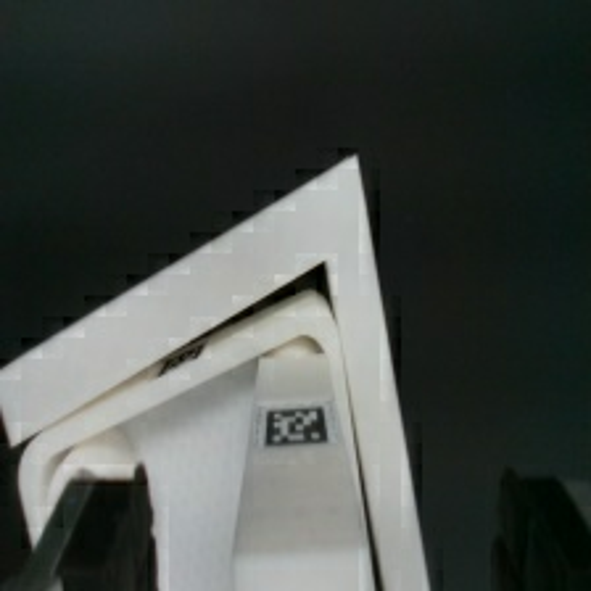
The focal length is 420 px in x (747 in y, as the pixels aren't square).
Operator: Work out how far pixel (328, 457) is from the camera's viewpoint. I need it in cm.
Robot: approx. 12.2 cm
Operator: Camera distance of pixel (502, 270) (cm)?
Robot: approx. 21.8 cm
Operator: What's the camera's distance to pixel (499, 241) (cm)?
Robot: approx. 21.6 cm
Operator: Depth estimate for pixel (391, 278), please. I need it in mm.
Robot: approx. 216 mm
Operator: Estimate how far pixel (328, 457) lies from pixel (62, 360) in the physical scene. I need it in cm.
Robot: approx. 13.5 cm
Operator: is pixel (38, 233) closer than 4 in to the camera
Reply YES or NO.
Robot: NO
